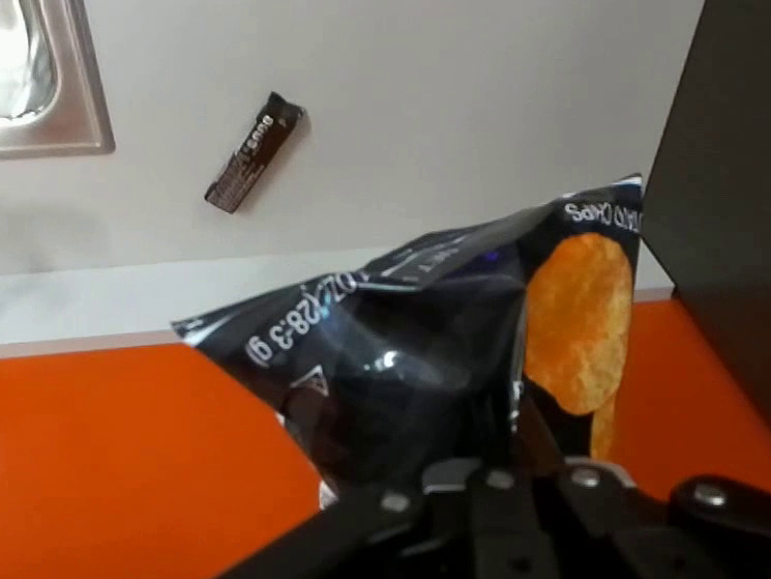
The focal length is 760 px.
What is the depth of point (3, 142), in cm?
65.1
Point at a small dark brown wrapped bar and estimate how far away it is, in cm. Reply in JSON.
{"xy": [257, 152], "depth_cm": 69.1}
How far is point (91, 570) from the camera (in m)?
0.559
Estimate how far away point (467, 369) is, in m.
0.148
